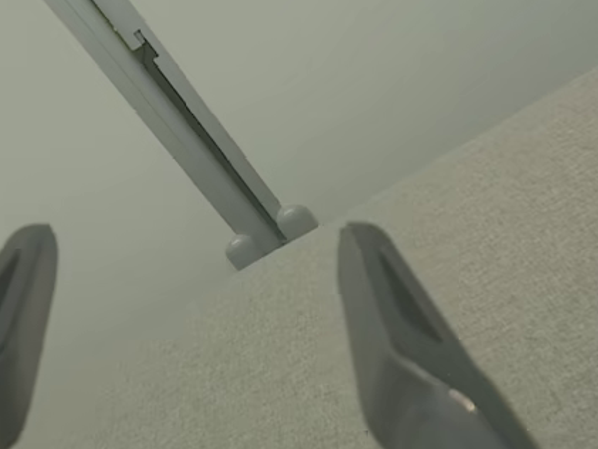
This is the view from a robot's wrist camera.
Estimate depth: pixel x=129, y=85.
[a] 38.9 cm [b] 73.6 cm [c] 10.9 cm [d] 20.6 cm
[b] 73.6 cm
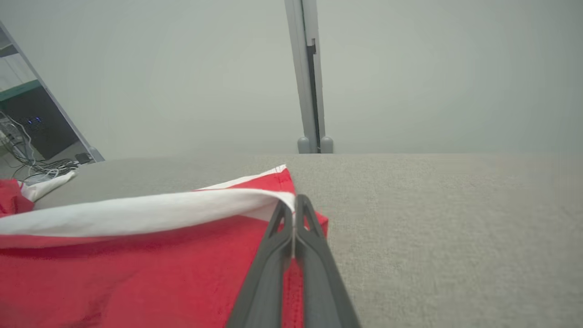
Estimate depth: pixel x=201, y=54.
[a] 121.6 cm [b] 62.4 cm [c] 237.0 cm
[b] 62.4 cm
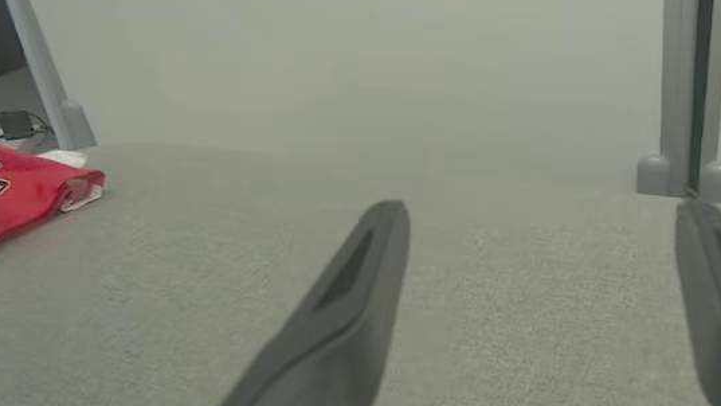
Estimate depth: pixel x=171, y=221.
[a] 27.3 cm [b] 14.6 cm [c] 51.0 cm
[c] 51.0 cm
